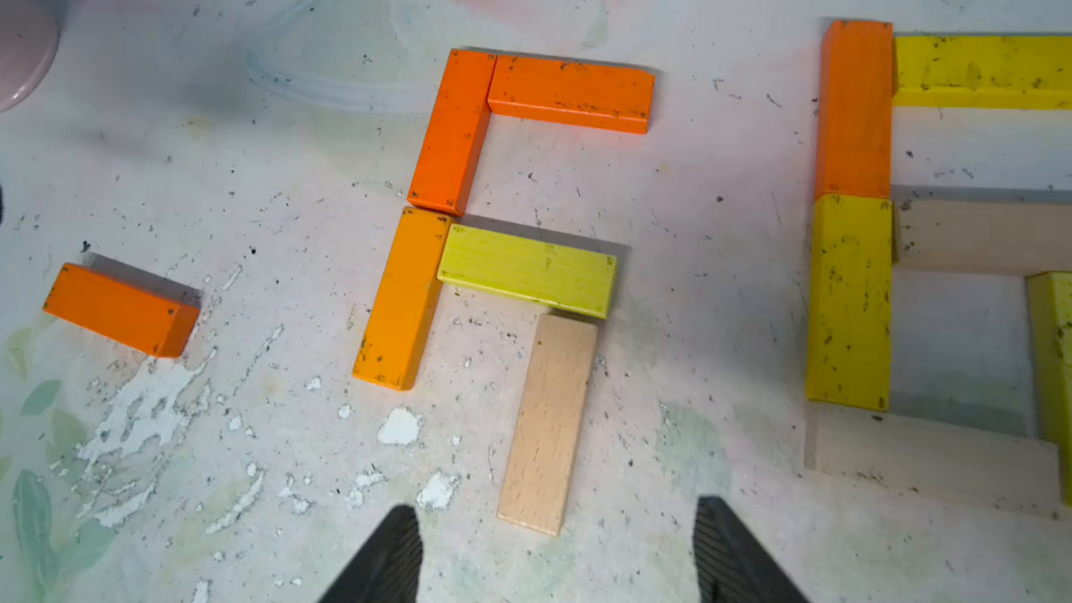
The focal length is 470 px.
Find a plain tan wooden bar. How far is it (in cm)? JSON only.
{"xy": [547, 422], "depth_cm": 22.4}
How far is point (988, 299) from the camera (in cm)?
21.8
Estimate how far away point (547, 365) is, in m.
0.23
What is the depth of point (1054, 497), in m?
0.19
